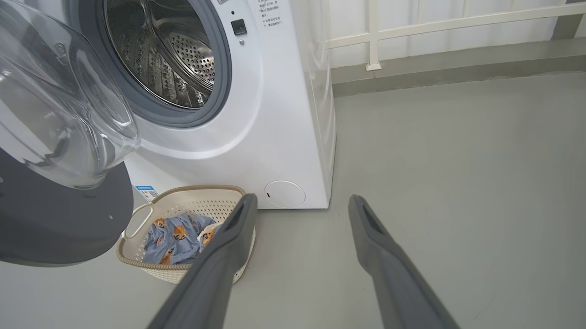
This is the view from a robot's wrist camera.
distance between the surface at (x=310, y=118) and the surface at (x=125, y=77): 436 mm
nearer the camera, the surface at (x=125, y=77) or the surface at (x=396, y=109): the surface at (x=125, y=77)
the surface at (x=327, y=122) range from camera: 643 mm
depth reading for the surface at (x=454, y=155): 678 mm
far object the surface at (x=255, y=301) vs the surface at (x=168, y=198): the surface at (x=168, y=198)
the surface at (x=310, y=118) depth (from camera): 437 mm
